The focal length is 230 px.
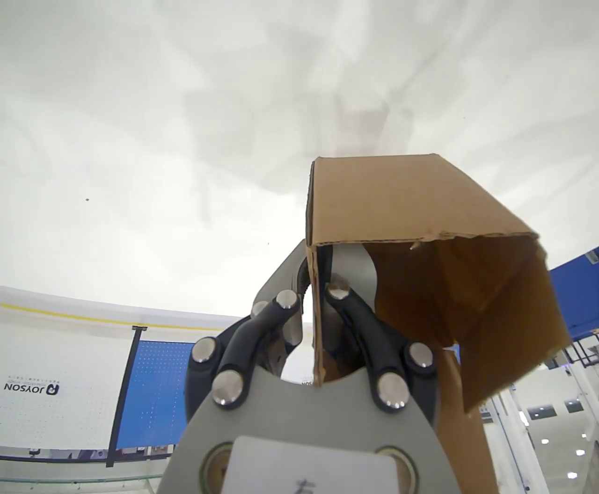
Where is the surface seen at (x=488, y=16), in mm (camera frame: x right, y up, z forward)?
(102, 120, 110)

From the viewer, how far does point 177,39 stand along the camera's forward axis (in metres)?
0.108

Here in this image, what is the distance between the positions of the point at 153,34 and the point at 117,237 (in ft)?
0.637

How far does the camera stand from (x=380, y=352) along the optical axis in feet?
0.214

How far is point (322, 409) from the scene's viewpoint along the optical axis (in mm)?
54

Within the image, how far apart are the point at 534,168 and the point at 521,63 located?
4.72 inches

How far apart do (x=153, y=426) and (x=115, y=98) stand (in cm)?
270.7

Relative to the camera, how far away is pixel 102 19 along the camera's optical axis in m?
0.095

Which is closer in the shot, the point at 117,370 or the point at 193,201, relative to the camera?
the point at 193,201

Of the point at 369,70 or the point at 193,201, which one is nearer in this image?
the point at 369,70

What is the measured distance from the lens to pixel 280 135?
156 mm

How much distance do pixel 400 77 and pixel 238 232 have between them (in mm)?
188

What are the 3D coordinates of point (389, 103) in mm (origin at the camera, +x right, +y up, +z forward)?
(58, 88, 146)

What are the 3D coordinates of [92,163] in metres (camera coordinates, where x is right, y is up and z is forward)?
(-0.155, 0.053, 0.156)

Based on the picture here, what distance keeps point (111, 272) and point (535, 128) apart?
46.3cm

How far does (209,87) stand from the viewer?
0.419 ft

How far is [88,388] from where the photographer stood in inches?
71.79

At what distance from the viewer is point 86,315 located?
2.036m

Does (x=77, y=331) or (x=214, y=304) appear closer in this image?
(x=214, y=304)

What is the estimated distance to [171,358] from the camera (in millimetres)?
2264

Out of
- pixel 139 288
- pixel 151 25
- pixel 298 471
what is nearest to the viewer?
pixel 298 471

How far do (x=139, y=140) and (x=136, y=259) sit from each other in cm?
16.4

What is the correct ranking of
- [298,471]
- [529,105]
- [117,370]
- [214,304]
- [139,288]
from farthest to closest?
[117,370] → [214,304] → [139,288] → [529,105] → [298,471]
